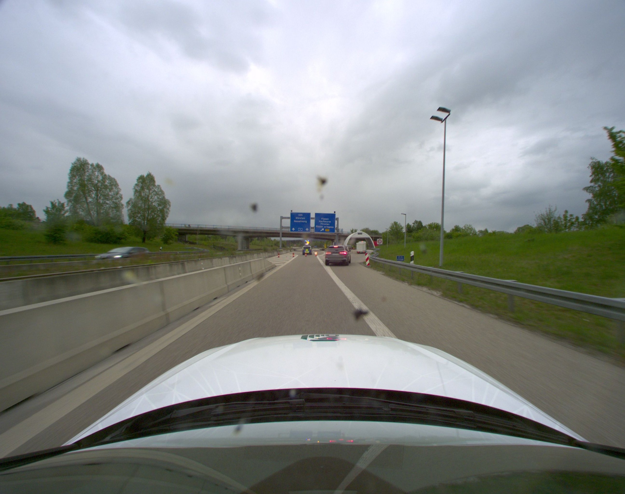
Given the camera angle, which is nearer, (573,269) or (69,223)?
(573,269)

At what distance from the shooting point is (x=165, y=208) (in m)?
49.7

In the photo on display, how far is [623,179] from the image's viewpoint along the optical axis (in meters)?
11.4

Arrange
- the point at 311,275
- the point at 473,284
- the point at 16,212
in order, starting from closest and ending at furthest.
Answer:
1. the point at 473,284
2. the point at 311,275
3. the point at 16,212

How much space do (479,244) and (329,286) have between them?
64.9 feet

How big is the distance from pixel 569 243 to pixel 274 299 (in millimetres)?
17401

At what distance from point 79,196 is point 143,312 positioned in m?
50.1

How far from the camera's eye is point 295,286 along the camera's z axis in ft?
29.9

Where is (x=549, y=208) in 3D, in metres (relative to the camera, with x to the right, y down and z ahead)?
(25.14, -3.98, 25.23)

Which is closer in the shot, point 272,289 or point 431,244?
point 272,289

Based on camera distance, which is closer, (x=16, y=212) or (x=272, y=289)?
(x=272, y=289)

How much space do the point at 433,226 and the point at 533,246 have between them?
63.0 meters

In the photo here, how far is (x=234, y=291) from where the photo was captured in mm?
8418

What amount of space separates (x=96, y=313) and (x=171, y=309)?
1698 millimetres

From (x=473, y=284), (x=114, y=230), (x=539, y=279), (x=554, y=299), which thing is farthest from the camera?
(x=114, y=230)

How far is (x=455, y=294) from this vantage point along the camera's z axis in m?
7.10

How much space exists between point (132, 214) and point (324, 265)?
1754 inches

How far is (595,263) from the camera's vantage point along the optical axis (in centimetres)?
940

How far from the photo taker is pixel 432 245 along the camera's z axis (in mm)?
31655

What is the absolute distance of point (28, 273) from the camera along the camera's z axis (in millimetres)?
6134

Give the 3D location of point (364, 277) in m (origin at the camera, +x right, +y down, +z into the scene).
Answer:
(2.41, 1.60, 11.90)

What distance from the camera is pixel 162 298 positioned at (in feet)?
15.3

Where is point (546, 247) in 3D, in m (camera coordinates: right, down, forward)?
(13.66, 0.10, 13.92)
